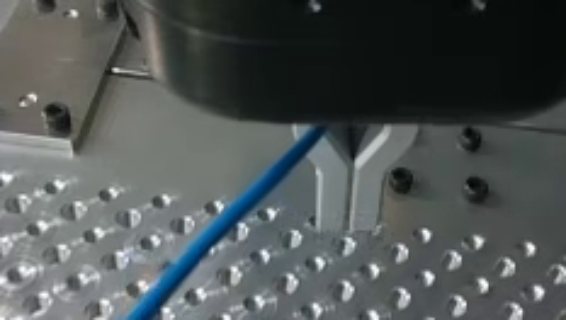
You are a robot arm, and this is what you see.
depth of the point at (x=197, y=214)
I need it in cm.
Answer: 28 centimetres
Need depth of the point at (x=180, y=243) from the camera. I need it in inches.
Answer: 10 inches
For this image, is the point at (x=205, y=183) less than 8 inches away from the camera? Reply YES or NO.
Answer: NO
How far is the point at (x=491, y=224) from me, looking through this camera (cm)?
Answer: 29 centimetres
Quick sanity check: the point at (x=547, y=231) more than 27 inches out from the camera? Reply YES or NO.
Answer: NO
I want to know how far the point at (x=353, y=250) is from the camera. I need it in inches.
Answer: 11 inches
